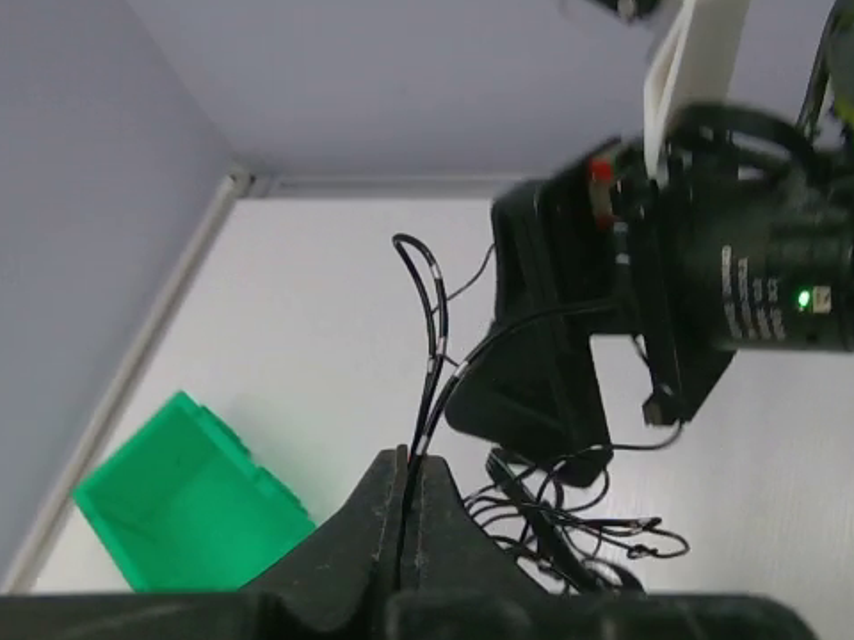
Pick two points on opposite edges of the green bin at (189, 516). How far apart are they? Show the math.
Physical size ~ 12.0 cm
Edges: (123, 575), (249, 457)
Size in the image = sqrt((249 - 123)**2 + (575 - 457)**2) = 173 px
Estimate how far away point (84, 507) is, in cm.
53.4
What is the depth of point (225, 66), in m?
0.729
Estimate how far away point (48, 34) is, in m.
0.611
